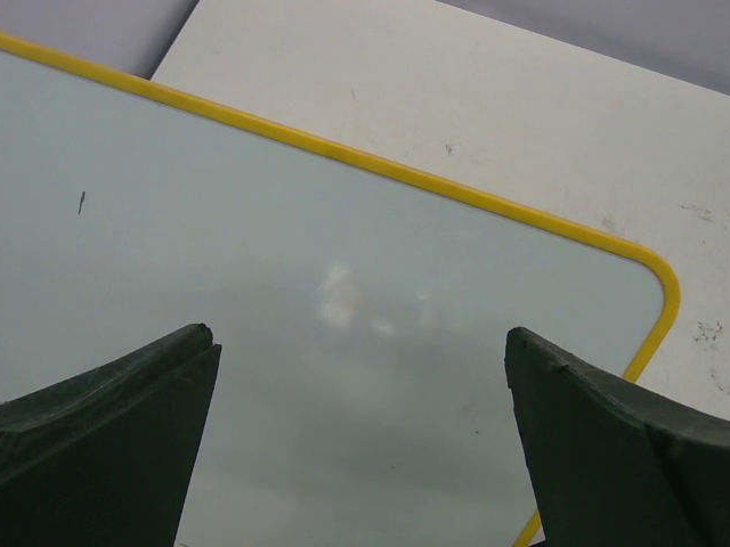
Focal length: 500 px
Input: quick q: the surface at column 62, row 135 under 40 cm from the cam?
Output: Yep.
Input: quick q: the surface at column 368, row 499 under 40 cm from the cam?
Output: Yep.
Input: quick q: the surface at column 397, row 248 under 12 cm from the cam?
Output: Nope.
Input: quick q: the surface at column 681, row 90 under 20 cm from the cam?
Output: Nope.
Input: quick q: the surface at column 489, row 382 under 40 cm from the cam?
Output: Yep.
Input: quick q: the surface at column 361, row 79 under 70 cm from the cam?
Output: Yep.
